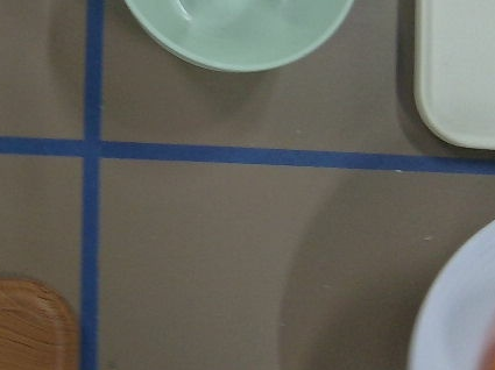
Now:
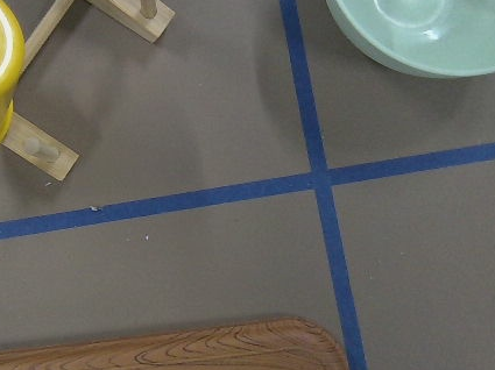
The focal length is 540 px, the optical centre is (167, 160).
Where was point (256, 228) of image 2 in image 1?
[15, 185]
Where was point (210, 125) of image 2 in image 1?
out of view
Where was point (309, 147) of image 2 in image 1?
[87, 114]
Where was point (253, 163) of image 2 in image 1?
[26, 119]
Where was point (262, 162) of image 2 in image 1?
[36, 119]
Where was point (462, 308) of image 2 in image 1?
[199, 299]
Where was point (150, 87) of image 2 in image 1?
out of view
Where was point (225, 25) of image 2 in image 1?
out of view
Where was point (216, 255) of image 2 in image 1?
out of view
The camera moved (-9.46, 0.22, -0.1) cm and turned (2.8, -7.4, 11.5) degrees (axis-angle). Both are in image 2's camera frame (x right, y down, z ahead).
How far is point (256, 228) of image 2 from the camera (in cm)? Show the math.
In image 1: (15, 185)
Lens distortion: small
Without the rotation = (15, 185) rotated by (-2.8, 7.4, -11.5) degrees = (97, 233)
Disparity in x = 97 - 256 = -159 px
Pixels from centre = 97 - 167 = -70 px
Depth = (focal length · move right - pixels from centre · move ahead) / disparity = (540 · (-9.46) - (-70) · (-0.1)) / (-159) = (-5108.4 - 7) / (-159) = -5115.4 / (-159) = 32.2 cm
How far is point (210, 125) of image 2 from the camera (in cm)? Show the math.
In image 1: out of view, so can't triangulate
Depth by eye ≈ 32.9 cm
